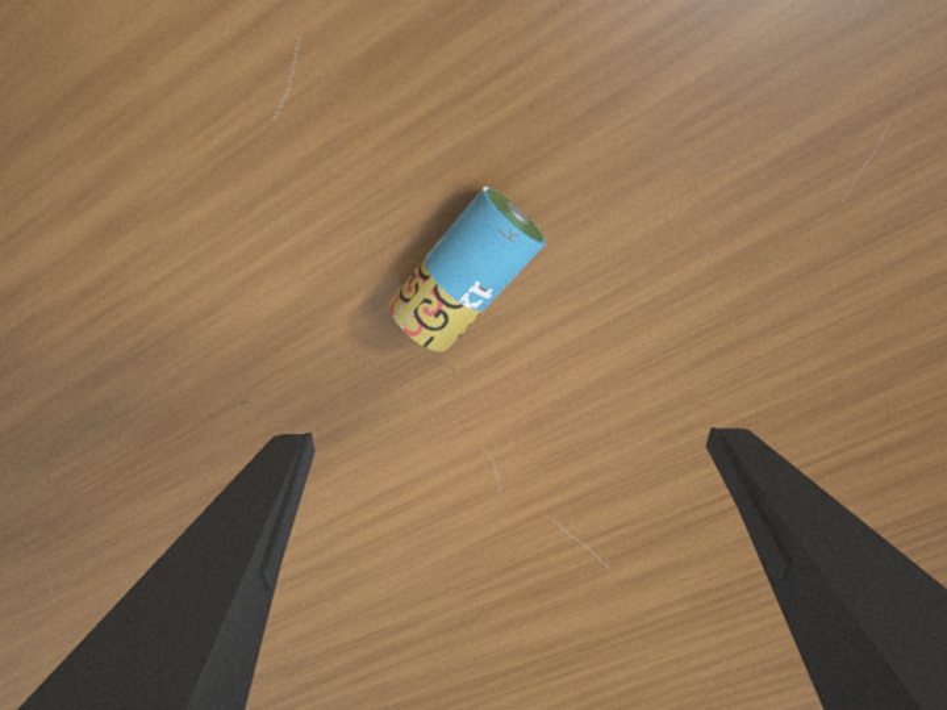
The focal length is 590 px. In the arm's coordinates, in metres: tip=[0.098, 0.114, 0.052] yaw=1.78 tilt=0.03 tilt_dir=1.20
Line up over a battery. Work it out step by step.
Battery: at (466, 270)
Spot straight below the gripper: (489, 288)
Gap right in the image ≈ -0.008 m
Gap up in the image ≈ 0.007 m
Image right, in the arm's axes = (cos(yaw), sin(yaw)) = (cos(1.78), sin(1.78)) = (-0.208, 0.978)
Image up, in the arm's axes = (-sin(yaw), cos(yaw)) = (-0.978, -0.208)
Move = gap right × image right + gap up × image up = -0.008 × (-0.208, 0.978) + 0.007 × (-0.978, -0.208) = (-0.005, -0.009) m
Target = tip + move = (0.098, 0.114) + (-0.005, -0.009) = (0.093, 0.105) m
Length of the move = √((-0.005)² + (-0.009)²) = 0.010 m
Already lined up (within 0.02 m)? 0.010 < 0.02, so yes
